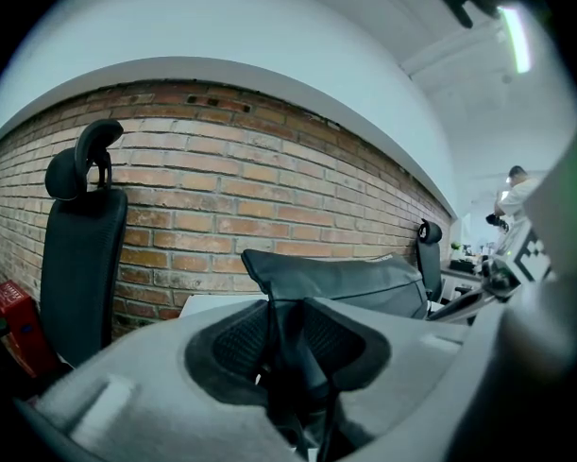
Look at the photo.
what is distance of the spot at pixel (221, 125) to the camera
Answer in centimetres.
36.0 centimetres

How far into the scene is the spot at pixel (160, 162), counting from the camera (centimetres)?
30.0 centimetres

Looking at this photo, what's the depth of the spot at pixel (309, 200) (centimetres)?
48.7 centimetres

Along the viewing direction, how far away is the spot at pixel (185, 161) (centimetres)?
33.1 centimetres

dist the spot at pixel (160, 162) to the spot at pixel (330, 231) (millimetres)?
608 millimetres

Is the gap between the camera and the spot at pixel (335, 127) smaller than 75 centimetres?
Yes

